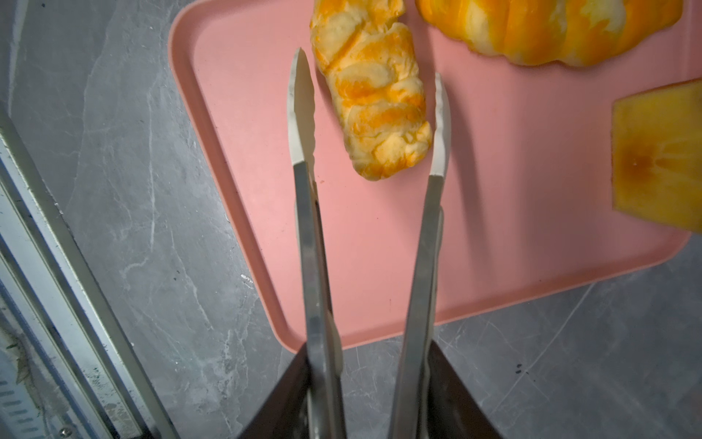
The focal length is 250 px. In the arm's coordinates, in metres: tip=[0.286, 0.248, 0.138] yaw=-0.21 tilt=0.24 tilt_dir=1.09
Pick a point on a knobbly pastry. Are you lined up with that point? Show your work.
Knobbly pastry: at (362, 43)
Where the gripper would land: (355, 240)
Gap right in the picture ~ 0.004 m
Gap up in the picture ~ 0.126 m
Picture right, in the arm's axes = (cos(yaw), sin(yaw)) = (cos(-0.21), sin(-0.21)) = (0.978, -0.208)
Picture up, in the arm's axes = (-sin(yaw), cos(yaw)) = (0.208, 0.978)
Move = gap right * picture right + gap up * picture up = 0.004 * (0.978, -0.208) + 0.126 * (0.208, 0.978) = (0.030, 0.122) m
Target = tip + move = (0.286, 0.248) + (0.030, 0.122) = (0.316, 0.370) m
Length of the move = sqrt(0.030**2 + 0.122**2) = 0.126 m
Lined up (within 0.02 m)? 0.126 >= 0.02, so no
